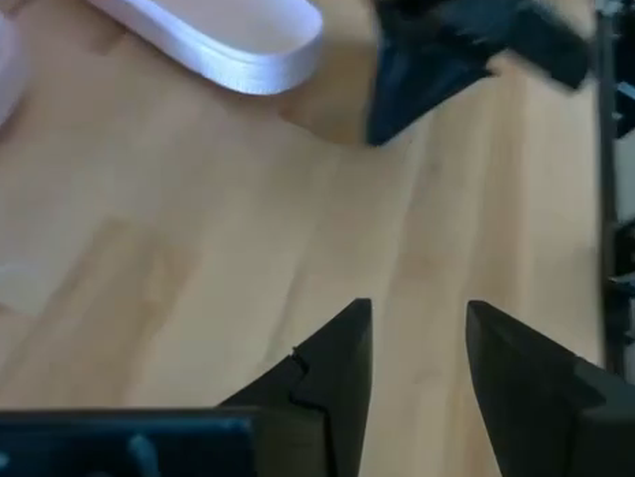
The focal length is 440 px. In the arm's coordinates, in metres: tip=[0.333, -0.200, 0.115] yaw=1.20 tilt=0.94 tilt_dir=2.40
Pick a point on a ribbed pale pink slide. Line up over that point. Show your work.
Ribbed pale pink slide: pixel (257, 60)
Going straight down, the gripper lands at: (289, 395)
Error right in the image ≈ -0.044 m
Error up in the image ≈ 0.160 m
Image right, in the arm's axes = (cos(yaw), sin(yaw)) = (cos(1.20), sin(1.20)) = (0.362, 0.932)
Image up, in the arm's axes = (-sin(yaw), cos(yaw)) = (-0.932, 0.362)
Move = error right × image right + error up × image up = -0.044 × (0.362, 0.932) + 0.160 × (-0.932, 0.362) = (-0.165, 0.017) m
Goal = tip + move = (0.333, -0.200) + (-0.165, 0.017) = (0.168, -0.183) m
Distance to move = √((-0.165)² + 0.017²) = 0.166 m
Lined up to begin with (within 0.02 m)? 0.166 ≥ 0.02, so no
